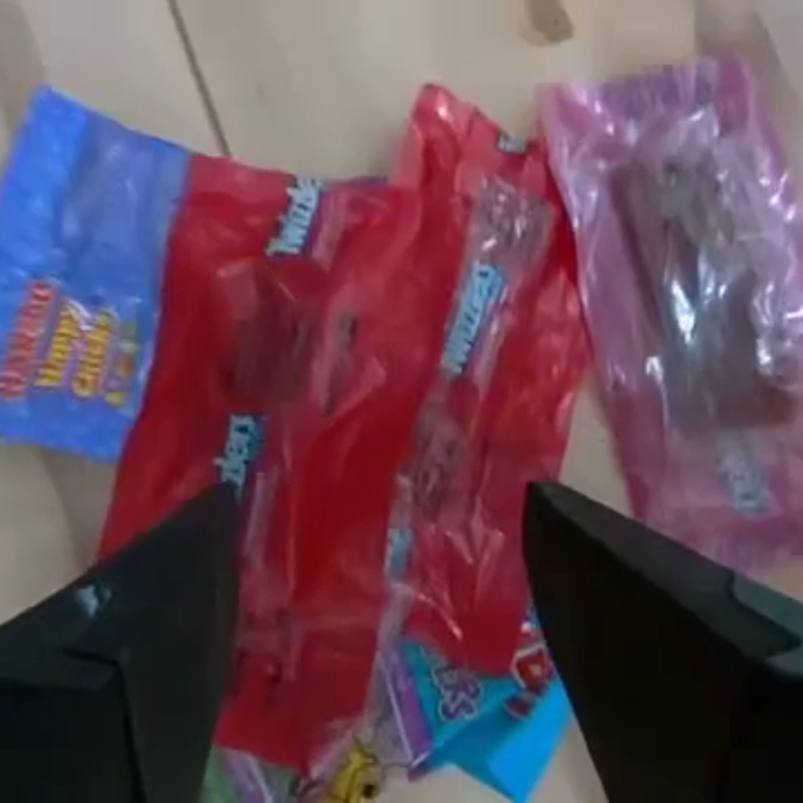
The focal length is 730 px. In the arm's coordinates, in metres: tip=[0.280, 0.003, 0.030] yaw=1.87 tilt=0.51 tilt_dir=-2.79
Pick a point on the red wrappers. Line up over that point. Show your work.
Red wrappers: pixel (337, 449)
Going straight down, the gripper lands at: (396, 520)
Gap right in the picture ~ -0.010 m
Gap up in the picture ~ 0.014 m
Picture right, in the arm's axes = (cos(yaw), sin(yaw)) = (cos(1.87), sin(1.87)) = (-0.295, 0.956)
Picture up, in the arm's axes = (-sin(yaw), cos(yaw)) = (-0.956, -0.295)
Move = gap right * picture right + gap up * picture up = -0.010 * (-0.295, 0.956) + 0.014 * (-0.956, -0.295) = (-0.010, -0.014) m
New position = tip + move = (0.280, 0.003) + (-0.010, -0.014) = (0.270, -0.011) m
Length of the move = sqrt((-0.010)**2 + (-0.014)**2) = 0.017 m
Lined up before moving (within 0.02 m)? 0.017 < 0.02, so yes
